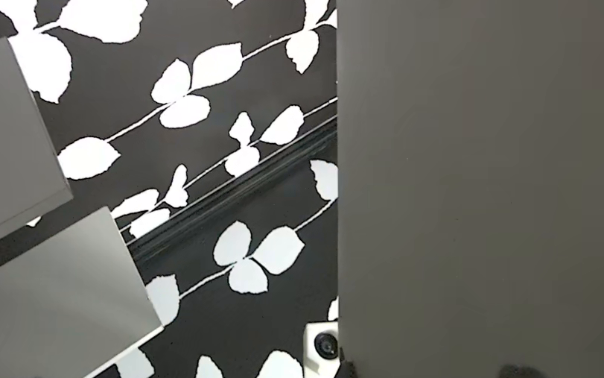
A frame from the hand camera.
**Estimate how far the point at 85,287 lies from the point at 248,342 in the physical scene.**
The distance separating the point at 248,342 and the point at 85,287 is roughly 404 mm.

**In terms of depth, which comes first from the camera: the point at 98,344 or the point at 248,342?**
In the depth comparison of the point at 98,344 and the point at 248,342, the closer one is the point at 98,344.

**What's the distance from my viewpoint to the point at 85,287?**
The camera sees the point at 85,287 at a depth of 509 mm.

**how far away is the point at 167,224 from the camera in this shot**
Relative to the camera, the point at 167,224 sits at a depth of 945 mm.

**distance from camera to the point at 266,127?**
The point at 266,127 sits 924 mm from the camera.

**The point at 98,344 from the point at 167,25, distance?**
A string stretched from the point at 98,344 to the point at 167,25 would measure 366 mm.

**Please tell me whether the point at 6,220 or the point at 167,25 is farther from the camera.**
Between the point at 6,220 and the point at 167,25, the greater distance from the camera belongs to the point at 167,25.

